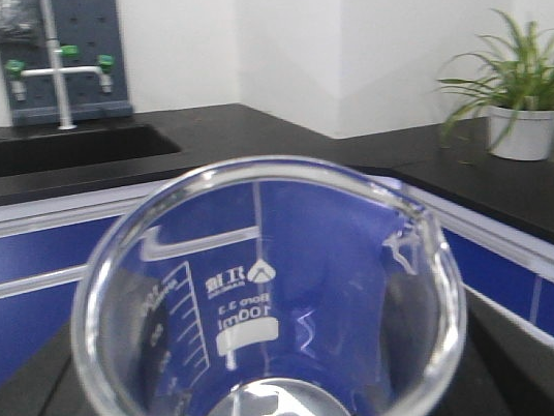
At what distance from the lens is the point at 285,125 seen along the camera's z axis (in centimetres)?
171.5

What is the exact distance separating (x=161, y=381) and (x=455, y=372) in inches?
2.32

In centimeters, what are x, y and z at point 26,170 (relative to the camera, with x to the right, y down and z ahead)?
(-77.8, -11.8, 159.2)

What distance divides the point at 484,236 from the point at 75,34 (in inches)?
57.40

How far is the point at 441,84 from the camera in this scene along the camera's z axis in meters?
1.663

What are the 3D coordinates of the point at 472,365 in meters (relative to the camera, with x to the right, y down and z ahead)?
(0.032, 0.026, 0.087)

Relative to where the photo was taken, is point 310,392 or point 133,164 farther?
point 133,164

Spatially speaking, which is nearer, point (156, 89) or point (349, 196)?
point (349, 196)

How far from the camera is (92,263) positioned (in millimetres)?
98

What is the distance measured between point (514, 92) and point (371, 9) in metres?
0.470

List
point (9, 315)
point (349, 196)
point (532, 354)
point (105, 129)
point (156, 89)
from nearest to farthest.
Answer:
point (532, 354) < point (349, 196) < point (9, 315) < point (105, 129) < point (156, 89)

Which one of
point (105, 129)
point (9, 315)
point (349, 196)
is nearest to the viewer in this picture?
point (349, 196)

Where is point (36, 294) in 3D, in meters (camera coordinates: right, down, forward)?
(-0.576, 0.206, 1.248)

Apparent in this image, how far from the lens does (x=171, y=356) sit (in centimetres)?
11.2

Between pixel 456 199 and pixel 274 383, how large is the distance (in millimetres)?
1053

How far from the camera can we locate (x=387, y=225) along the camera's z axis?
4.41 inches

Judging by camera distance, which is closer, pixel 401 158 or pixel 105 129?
pixel 401 158

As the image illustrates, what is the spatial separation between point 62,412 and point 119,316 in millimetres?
23

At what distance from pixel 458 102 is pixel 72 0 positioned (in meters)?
1.350

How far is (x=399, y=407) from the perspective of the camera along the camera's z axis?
8.0cm

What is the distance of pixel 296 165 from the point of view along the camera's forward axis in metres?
0.116

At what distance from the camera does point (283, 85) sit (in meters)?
1.772

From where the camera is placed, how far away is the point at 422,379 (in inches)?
3.26
